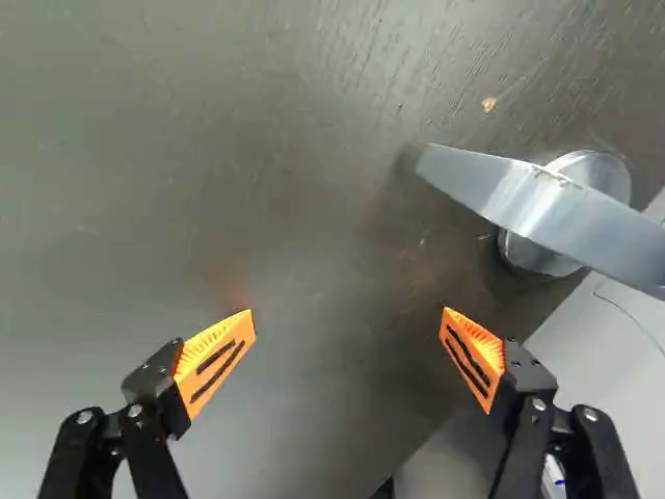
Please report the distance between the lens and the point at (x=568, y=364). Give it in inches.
19.1
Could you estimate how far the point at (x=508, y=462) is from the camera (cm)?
8.3
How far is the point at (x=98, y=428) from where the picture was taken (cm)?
9.4
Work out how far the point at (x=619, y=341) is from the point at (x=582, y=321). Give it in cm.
7.5
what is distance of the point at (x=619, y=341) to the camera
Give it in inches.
16.5
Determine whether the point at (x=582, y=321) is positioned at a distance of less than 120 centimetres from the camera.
Yes
